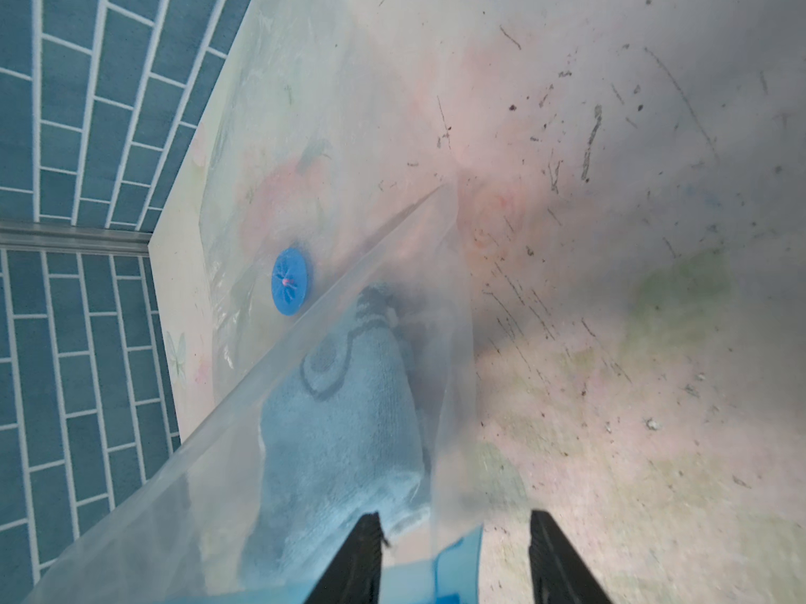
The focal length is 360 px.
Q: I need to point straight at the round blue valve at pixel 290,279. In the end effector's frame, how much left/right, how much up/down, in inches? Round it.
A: left by 6 and down by 1
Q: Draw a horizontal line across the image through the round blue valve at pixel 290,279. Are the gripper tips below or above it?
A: below
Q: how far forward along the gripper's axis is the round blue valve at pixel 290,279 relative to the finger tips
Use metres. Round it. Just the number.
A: 0.24
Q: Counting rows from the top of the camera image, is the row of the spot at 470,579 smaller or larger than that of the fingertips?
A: larger
